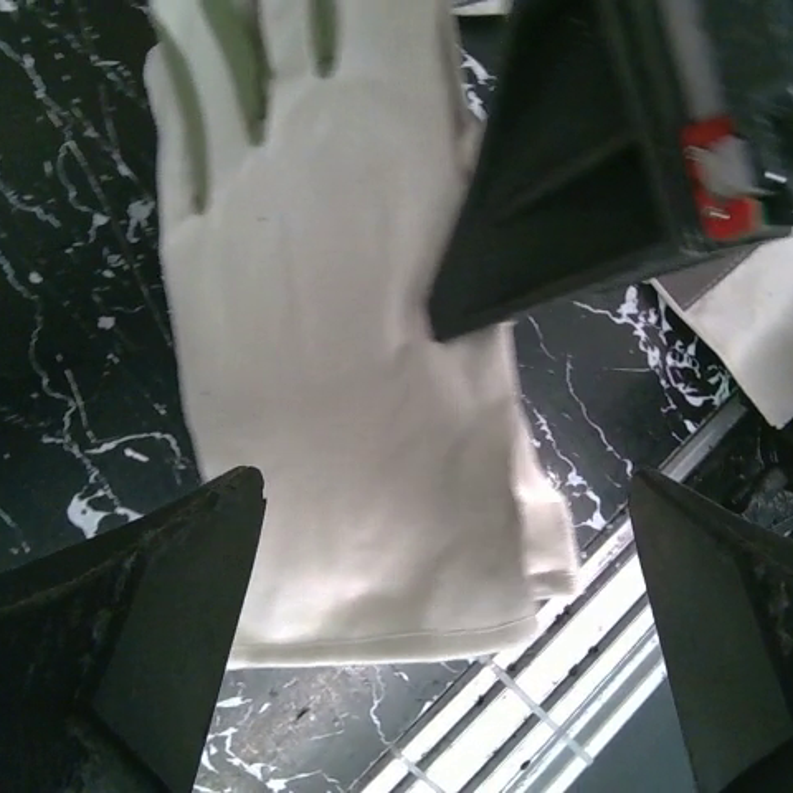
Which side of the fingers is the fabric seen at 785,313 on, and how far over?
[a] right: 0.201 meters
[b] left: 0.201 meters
a
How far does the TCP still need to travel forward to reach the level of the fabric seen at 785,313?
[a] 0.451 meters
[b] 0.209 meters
b
